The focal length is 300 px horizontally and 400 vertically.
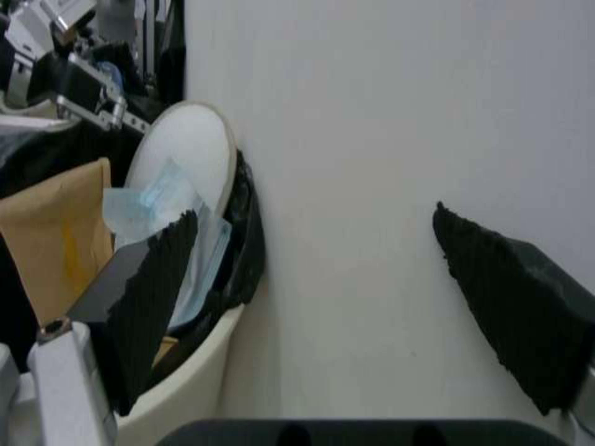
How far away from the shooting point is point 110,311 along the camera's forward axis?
0.070 meters

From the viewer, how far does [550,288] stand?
7.6 centimetres

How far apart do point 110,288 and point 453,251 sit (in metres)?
0.116

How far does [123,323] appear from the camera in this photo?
0.073 meters

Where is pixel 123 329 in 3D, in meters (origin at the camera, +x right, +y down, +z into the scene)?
(-0.043, 0.018, 0.072)

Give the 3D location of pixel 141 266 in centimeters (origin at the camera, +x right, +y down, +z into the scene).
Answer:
(-4.4, 0.8, 8.2)

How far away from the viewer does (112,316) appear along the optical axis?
0.069 m

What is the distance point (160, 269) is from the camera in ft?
0.301

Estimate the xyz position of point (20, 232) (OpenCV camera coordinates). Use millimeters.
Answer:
(-221, 2, 236)

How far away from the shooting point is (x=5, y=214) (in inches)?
8.96

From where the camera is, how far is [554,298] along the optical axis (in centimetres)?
7.5

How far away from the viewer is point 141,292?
0.265 feet

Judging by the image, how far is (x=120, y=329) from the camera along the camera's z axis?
7.1 centimetres

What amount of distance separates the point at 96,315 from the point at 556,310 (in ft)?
0.362
